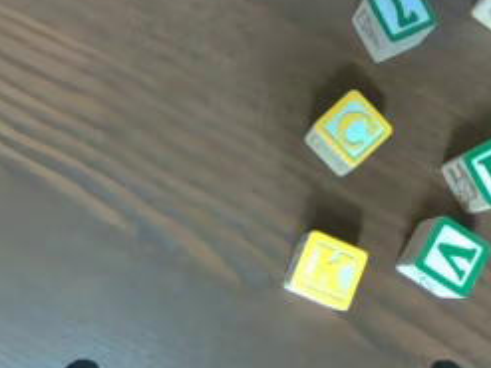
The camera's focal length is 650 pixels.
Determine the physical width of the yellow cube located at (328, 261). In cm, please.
3.2

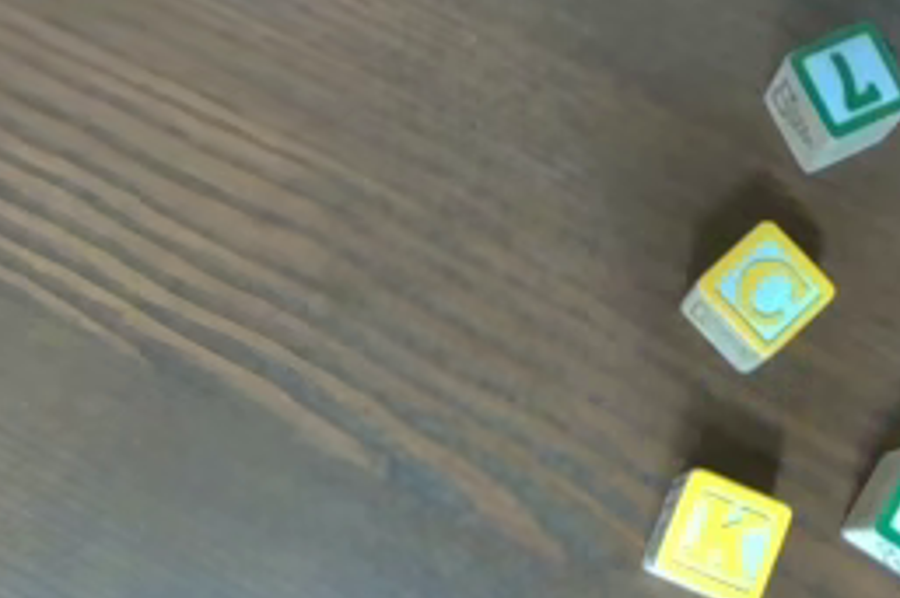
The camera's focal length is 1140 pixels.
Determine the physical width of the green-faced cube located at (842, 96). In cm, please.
3.9

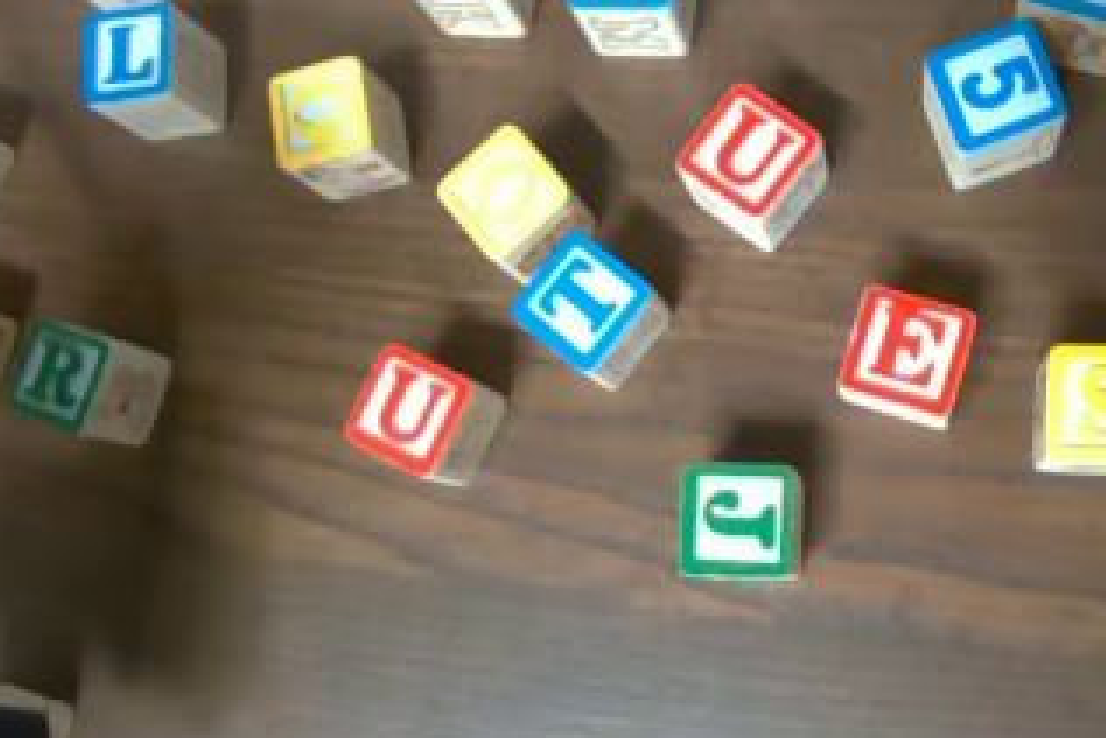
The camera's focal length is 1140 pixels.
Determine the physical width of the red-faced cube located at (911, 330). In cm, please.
3.0

